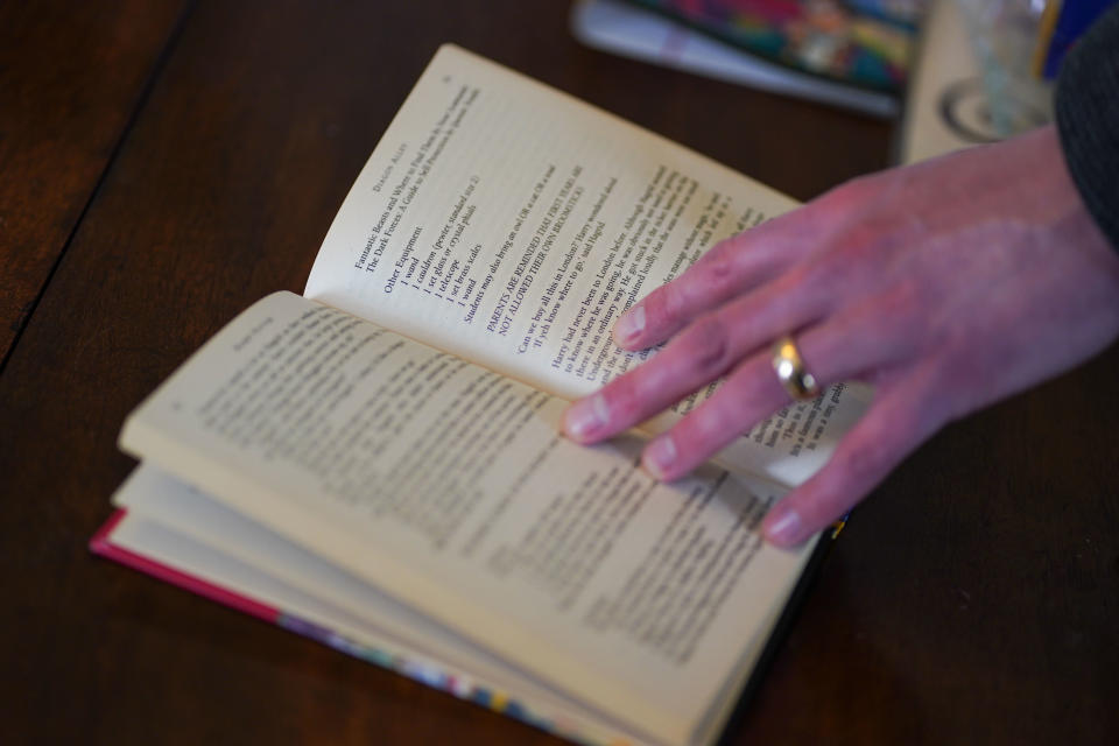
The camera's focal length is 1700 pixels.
Please report the distance between the lens and the book page at (543, 241). (in centimeters)
57.0
Can you estimate how long the book page at (543, 241) is in centimeters?
18.5
